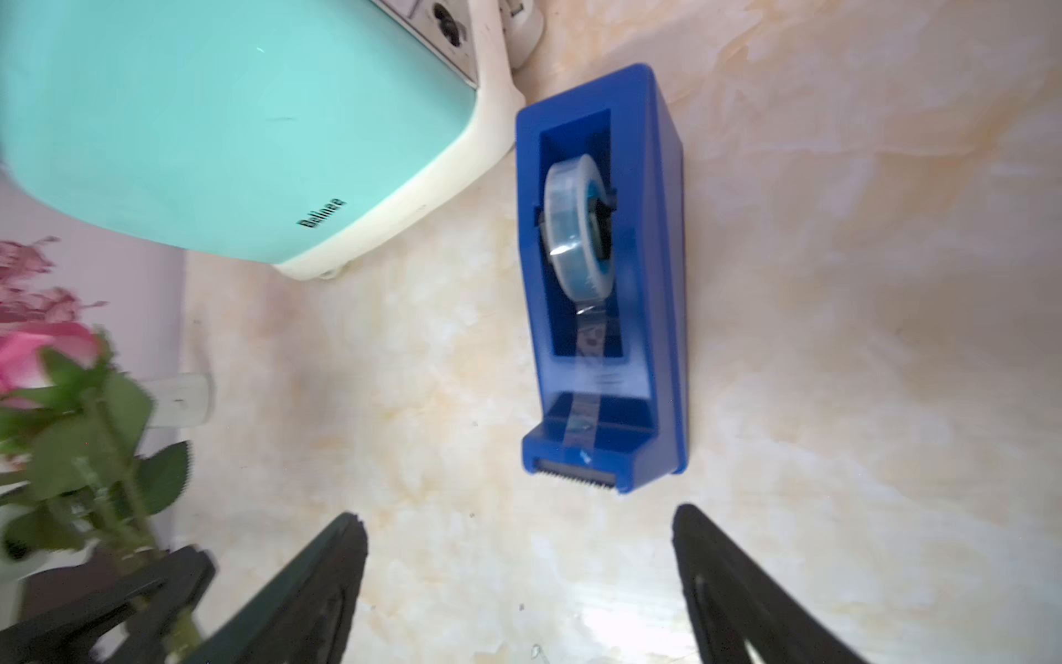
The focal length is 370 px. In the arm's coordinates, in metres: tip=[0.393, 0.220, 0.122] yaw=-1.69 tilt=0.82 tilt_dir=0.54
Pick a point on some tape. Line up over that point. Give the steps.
Tape: at (577, 231)
Going straight down, the gripper lands at: (589, 490)
Gap right in the image ≈ 0.004 m
Gap up in the image ≈ 0.083 m
Image right, in the arm's axes = (cos(yaw), sin(yaw)) = (cos(-1.69), sin(-1.69)) = (-0.119, -0.993)
Image up, in the arm's axes = (-sin(yaw), cos(yaw)) = (0.993, -0.119)
Move = gap right * image right + gap up * image up = 0.004 * (-0.119, -0.993) + 0.083 * (0.993, -0.119) = (0.082, -0.014) m
Target = tip + move = (0.393, 0.220) + (0.082, -0.014) = (0.475, 0.206) m
Length of the move = sqrt(0.082^2 + (-0.014)^2) = 0.083 m
Already lined up (within 0.02 m)? 0.083 >= 0.02, so no
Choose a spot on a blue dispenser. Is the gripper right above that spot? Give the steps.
Blue dispenser: at (606, 120)
Going straight down, the gripper lands at: (589, 490)
Gap right in the image ≈ 0.010 m
Gap up in the image ≈ 0.129 m
Image right, in the arm's axes = (cos(yaw), sin(yaw)) = (cos(-1.69), sin(-1.69)) = (-0.119, -0.993)
Image up, in the arm's axes = (-sin(yaw), cos(yaw)) = (0.993, -0.119)
Move = gap right * image right + gap up * image up = 0.010 * (-0.119, -0.993) + 0.129 * (0.993, -0.119) = (0.127, -0.025) m
Target = tip + move = (0.393, 0.220) + (0.127, -0.025) = (0.520, 0.195) m
Length of the move = sqrt(0.127^2 + (-0.025)^2) = 0.129 m
Lined up (within 0.02 m)? 0.129 >= 0.02, so no
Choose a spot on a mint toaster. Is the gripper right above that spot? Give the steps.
Mint toaster: at (256, 130)
Going straight down, the gripper lands at: (589, 490)
Gap right in the image ≈ -0.143 m
Gap up in the image ≈ 0.147 m
Image right, in the arm's axes = (cos(yaw), sin(yaw)) = (cos(-1.69), sin(-1.69)) = (-0.119, -0.993)
Image up, in the arm's axes = (-sin(yaw), cos(yaw)) = (0.993, -0.119)
Move = gap right * image right + gap up * image up = -0.143 * (-0.119, -0.993) + 0.147 * (0.993, -0.119) = (0.163, 0.125) m
Target = tip + move = (0.393, 0.220) + (0.163, 0.125) = (0.556, 0.345) m
Length of the move = sqrt(0.163^2 + 0.125^2) = 0.205 m
Lined up (within 0.02 m)? 0.205 >= 0.02, so no
